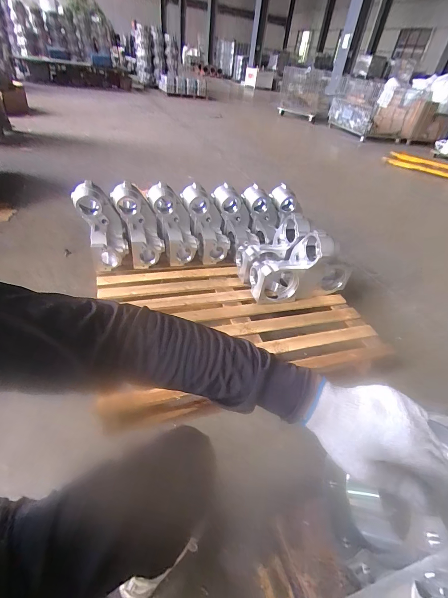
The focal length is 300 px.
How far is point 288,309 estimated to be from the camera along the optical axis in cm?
131.1

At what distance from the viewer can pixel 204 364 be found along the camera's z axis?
0.320 metres

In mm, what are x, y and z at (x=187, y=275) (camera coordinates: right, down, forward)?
(-172, -111, 1408)

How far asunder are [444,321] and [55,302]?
1833 millimetres

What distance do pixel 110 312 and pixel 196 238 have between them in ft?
3.957

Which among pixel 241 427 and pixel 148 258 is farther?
pixel 148 258

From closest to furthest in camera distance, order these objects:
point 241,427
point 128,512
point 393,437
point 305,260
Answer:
point 393,437, point 128,512, point 241,427, point 305,260

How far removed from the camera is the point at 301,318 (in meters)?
1.255

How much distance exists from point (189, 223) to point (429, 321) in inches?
52.42

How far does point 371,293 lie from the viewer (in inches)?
65.96

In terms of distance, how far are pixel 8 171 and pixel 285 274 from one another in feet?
7.418

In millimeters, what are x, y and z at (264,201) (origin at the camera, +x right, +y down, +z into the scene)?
(212, -506, 1547)

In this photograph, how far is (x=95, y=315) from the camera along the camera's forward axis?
11.90 inches

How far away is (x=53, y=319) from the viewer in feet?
0.911

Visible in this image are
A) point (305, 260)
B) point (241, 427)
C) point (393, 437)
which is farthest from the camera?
point (305, 260)

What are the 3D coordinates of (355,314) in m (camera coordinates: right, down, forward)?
(0.581, 0.068, 1.313)

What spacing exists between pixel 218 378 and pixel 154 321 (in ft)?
0.302

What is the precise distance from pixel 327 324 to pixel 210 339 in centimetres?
106.6

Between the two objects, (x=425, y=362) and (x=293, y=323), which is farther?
(x=425, y=362)

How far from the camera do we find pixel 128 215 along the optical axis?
134.8 cm

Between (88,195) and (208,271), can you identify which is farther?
(208,271)

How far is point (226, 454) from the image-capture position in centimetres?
96.7

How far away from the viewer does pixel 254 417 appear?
1041mm
